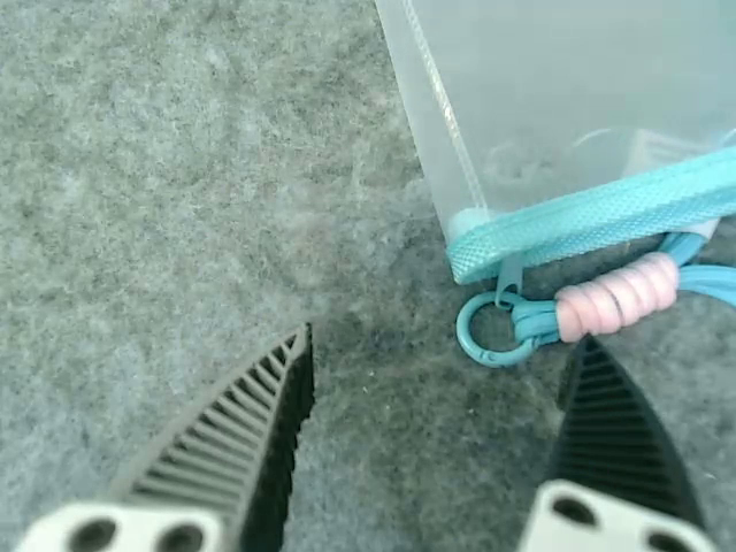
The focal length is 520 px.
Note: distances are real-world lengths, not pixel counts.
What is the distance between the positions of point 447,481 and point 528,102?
10.5 centimetres

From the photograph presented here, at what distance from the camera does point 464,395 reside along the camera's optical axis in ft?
0.443

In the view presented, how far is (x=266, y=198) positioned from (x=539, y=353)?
86mm

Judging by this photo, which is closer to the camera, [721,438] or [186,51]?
[721,438]

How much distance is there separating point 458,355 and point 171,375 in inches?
3.06

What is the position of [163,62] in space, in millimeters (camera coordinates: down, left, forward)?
(-66, 62, 158)

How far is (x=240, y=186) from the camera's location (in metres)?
0.150

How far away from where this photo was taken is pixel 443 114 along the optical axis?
0.148 meters

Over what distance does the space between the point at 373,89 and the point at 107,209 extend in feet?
0.279

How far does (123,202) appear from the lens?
0.151m

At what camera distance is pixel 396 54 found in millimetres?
152

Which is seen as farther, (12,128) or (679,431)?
(12,128)

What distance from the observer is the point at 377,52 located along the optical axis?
6.06 inches

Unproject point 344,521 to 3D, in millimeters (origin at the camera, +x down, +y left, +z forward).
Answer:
(61, 6, 132)

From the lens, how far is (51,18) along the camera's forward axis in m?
0.167

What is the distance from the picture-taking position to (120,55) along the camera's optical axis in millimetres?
160

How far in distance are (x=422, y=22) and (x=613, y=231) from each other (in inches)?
3.24

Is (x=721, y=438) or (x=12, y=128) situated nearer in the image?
(x=721, y=438)

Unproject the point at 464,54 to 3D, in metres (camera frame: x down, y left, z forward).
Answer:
(-0.066, -0.028, 0.151)

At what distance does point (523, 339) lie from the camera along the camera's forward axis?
13.4 centimetres
